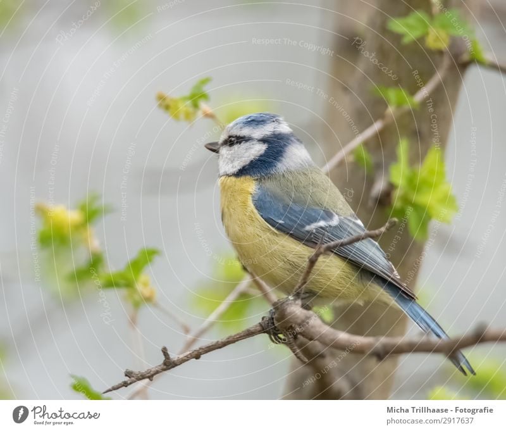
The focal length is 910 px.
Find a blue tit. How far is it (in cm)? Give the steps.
Pixel: (300, 221)
Opposite edges: (221, 137), (463, 373)
Size in pixels = √((463 − 221)² + (373 − 137)²) = 338 px
Physical size ≈ 11.0 cm
Distance from the camera = focal length × physical size / size in pixels = 910 × 11.0 / 338 = 29.6 cm
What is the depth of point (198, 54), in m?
0.32
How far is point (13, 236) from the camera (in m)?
0.32
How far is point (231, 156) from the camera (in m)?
0.31
